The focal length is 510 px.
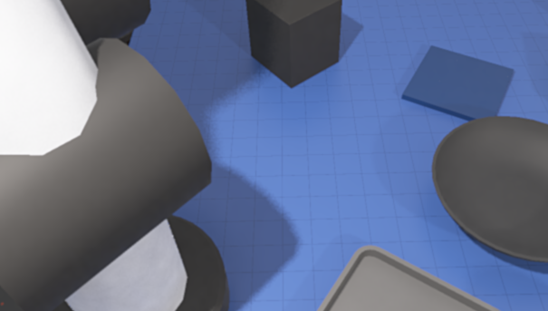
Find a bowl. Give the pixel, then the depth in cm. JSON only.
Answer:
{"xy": [527, 189], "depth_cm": 47.4}

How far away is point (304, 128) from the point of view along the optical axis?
21.45 inches

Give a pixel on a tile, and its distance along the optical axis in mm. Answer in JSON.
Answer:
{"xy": [457, 84], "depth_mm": 568}

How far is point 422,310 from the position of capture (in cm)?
40.4

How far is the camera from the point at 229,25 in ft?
2.203

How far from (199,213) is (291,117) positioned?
15.0 centimetres

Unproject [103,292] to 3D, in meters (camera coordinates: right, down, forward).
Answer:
(-0.103, 0.083, 0.315)

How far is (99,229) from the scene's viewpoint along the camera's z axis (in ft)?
0.835

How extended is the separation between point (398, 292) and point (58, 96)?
30.1 cm

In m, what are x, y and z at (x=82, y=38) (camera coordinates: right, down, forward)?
(-0.132, -0.081, 0.361)

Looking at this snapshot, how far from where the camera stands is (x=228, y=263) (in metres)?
0.444

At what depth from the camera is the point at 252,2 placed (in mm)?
559

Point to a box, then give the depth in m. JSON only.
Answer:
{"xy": [293, 27], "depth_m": 0.527}

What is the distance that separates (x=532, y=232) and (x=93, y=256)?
36.7 centimetres

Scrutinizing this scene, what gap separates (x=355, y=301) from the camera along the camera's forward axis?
412mm

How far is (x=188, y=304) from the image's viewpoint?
1.259ft
